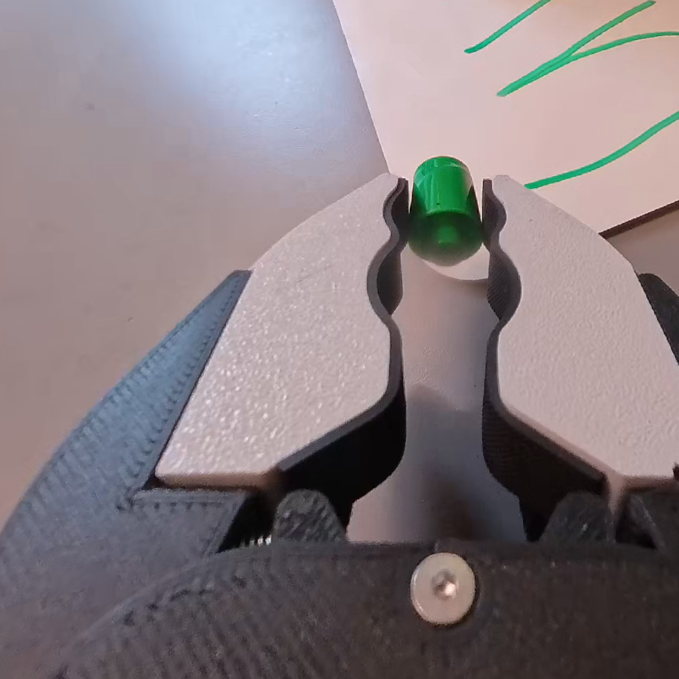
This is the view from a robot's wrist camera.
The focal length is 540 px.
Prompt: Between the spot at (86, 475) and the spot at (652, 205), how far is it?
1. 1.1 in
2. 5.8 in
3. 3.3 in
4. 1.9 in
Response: 2

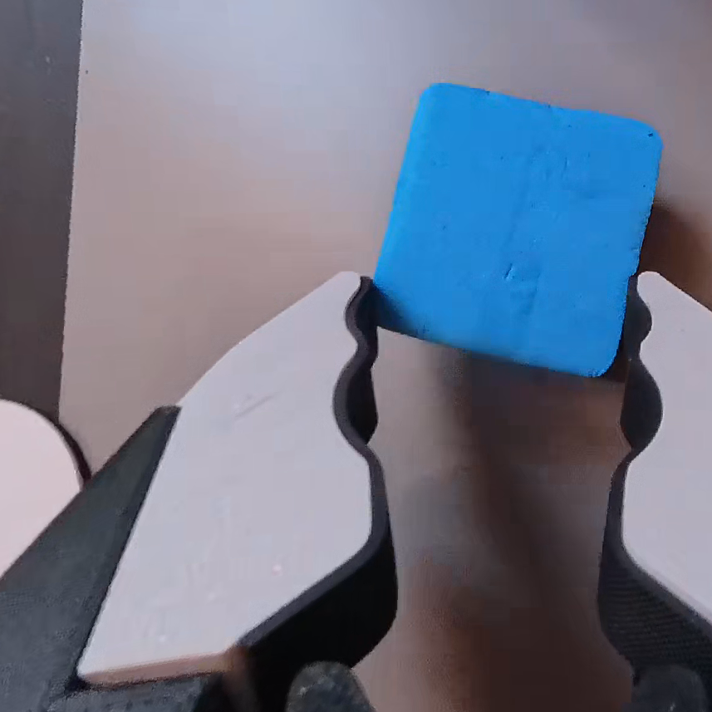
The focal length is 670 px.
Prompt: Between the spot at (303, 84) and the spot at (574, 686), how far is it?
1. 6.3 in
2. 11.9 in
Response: 1

